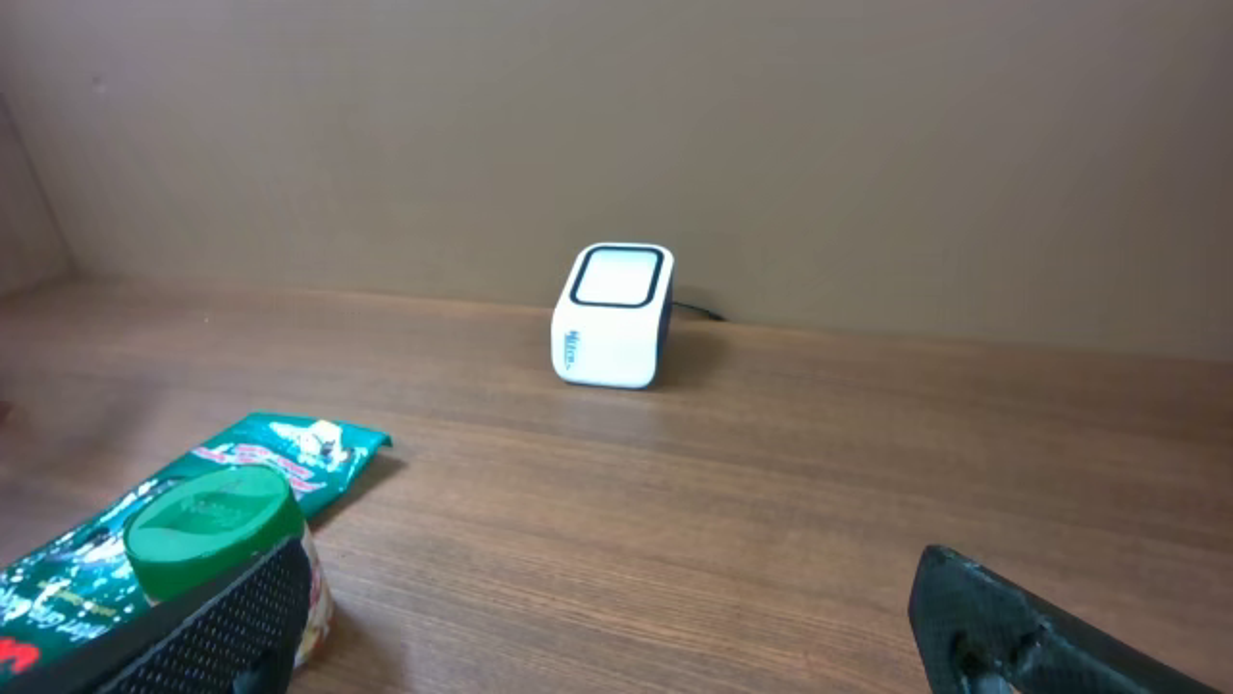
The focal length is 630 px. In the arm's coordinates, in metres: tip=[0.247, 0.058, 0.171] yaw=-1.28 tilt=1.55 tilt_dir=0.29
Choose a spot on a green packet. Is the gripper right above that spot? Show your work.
Green packet: pixel (70, 590)
Where the gripper would land: below the image
Offset right in the image ≈ -0.287 m
Offset up in the image ≈ 0.163 m
Image right, in the arm's axes = (cos(yaw), sin(yaw)) = (cos(-1.28), sin(-1.28)) = (0.287, -0.958)
Image up, in the arm's axes = (-sin(yaw), cos(yaw)) = (0.958, 0.287)
Move = offset right × image right + offset up × image up = -0.287 × (0.287, -0.958) + 0.163 × (0.958, 0.287) = (0.074, 0.322) m
Target = tip + move = (0.247, 0.058) + (0.074, 0.322) = (0.321, 0.380) m
Length of the move = √(0.074² + 0.322²) = 0.330 m
Lined up (within 0.02 m)? 0.330 ≥ 0.02, so no
